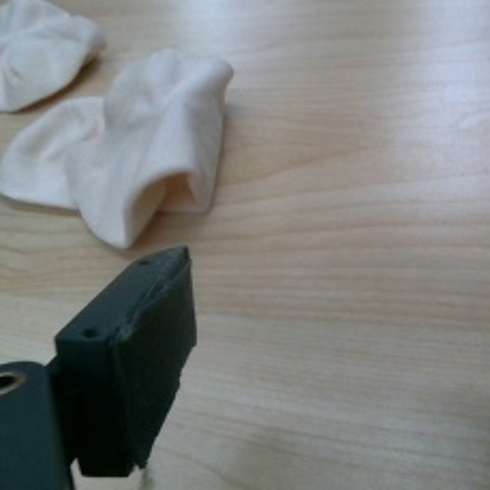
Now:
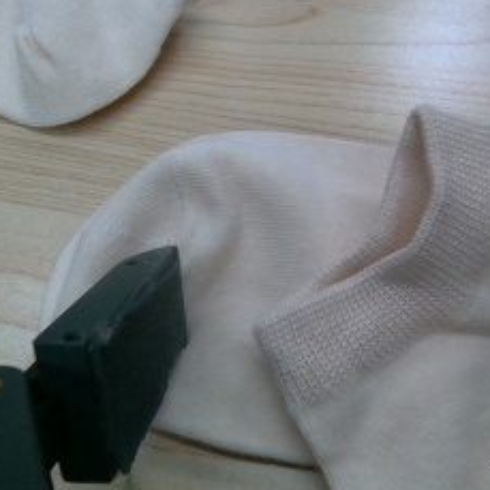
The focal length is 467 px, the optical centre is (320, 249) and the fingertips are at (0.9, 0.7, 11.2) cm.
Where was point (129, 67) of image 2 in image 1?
[60, 78]
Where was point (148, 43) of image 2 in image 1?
[71, 67]
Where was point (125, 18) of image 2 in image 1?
[59, 56]
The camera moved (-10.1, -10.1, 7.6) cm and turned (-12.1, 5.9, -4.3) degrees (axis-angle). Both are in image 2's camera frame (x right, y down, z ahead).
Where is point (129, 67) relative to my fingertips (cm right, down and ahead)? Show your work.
Same point in image 1: (60, 78)
Lens distortion: small
Corrected for the turn = (60, 78) rotated by (12.1, -5.9, 4.3) degrees = (-24, -89)
Disparity in y = -89 - 67 = -156 px
Pixels from centre = -89 - 249 = -338 px
Depth = (focal length * move down - pixels from centre * move ahead) / disparity = (467 * (-10.1) - (-338) * 7.6) / (-156) = (-4716.7 - (-2568.8)) / (-156) = -2147.9 / (-156) = 13.8 cm
Right of the camera = (x - centre x) * depth / focal length = (129 - 320) * 13.8 / 467 = -5.6 cm
Down from the camera = (y - centre y) * depth / focal length = (67 - 249) * 13.8 / 467 = -5.4 cm
Offset = (right, down, depth) - fingertips = (-5.6, -5.4, 13.8) - (0.9, 0.7, 11.2) = (-6.5, -6.1, 2.6) cm
Is that point where the fingertips would close? no
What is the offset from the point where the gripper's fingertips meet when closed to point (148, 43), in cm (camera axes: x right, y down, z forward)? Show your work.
Same point in image 1: (71, 67)
Lens distortion: small
Corrected for the turn = (71, 67) rotated by (12.1, -5.9, 4.3) degrees = (-10, -102)
Disparity in x = -10 - 148 = -158 px
Pixels from centre = -10 - 320 = -330 px
Depth = (focal length * move right - pixels from centre * move ahead) / disparity = (467 * (-10.1) - (-330) * 7.6) / (-158) = (-4716.7 - (-2508)) / (-158) = -2208.7 / (-158) = 14.0 cm
Right of the camera = (x - centre x) * depth / focal length = (148 - 320) * 14.0 / 467 = -5.2 cm
Down from the camera = (y - centre y) * depth / focal length = (43 - 249) * 14.0 / 467 = -6.2 cm
Offset = (right, down, depth) - fingertips = (-5.2, -6.2, 14.0) - (0.9, 0.7, 11.2) = (-6.1, -6.9, 2.8) cm
Is that point where the fingertips would close? no
